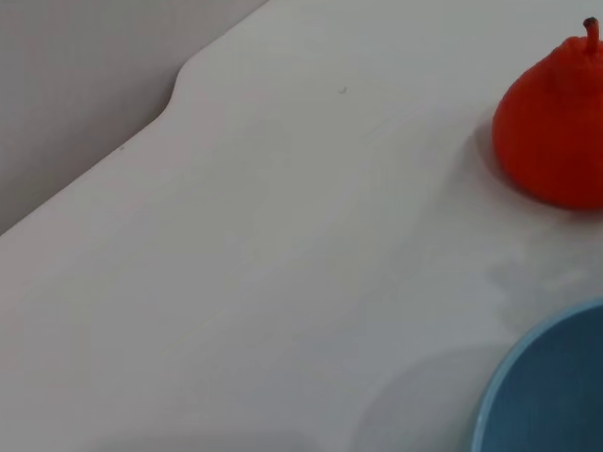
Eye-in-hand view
(1) Distance, the red pear at [563, 125] to pixel [97, 187]?
a) 1.5 in
b) 9.5 in
c) 2.7 in
d) 5.1 in
Solution: b
(2) How much distance separates the camera from the red pear at [563, 125]?
a) 5.7 in
b) 12.3 in
c) 26.4 in
Solution: b
(3) From where this photo was taken, how far away is pixel [151, 298]?
a) 41.5 in
b) 22.1 in
c) 11.8 in
Solution: c
